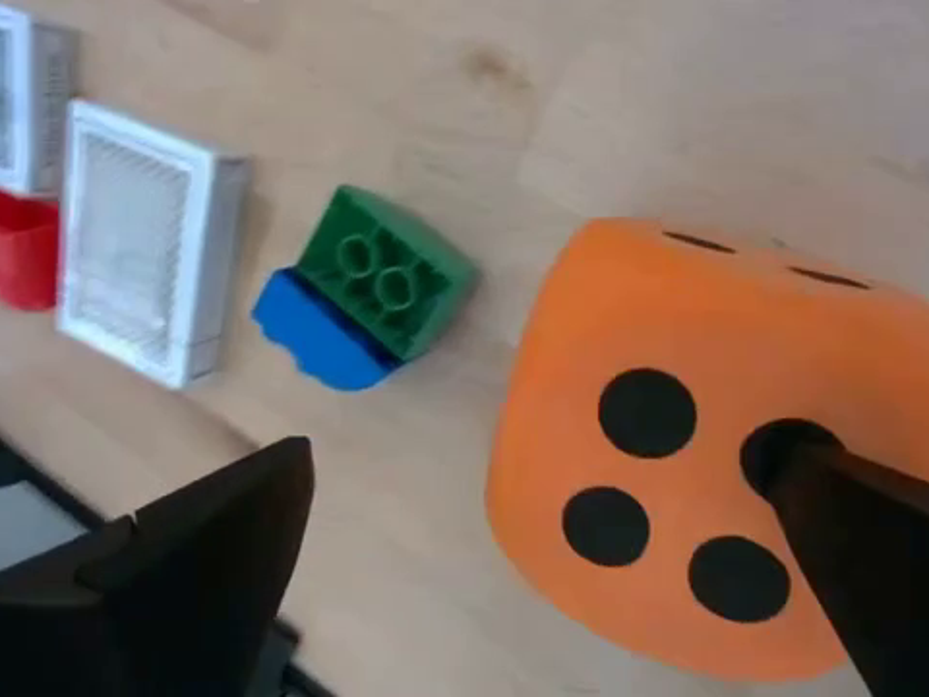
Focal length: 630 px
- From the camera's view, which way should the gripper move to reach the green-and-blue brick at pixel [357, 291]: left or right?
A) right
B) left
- B
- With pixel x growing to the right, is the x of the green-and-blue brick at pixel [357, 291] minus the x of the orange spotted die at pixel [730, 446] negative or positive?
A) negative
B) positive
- A
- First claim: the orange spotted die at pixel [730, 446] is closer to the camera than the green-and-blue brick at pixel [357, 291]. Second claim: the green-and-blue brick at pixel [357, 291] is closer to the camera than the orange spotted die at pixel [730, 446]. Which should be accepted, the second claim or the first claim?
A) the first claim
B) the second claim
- A
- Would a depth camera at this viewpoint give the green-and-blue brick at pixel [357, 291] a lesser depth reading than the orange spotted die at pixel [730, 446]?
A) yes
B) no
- B
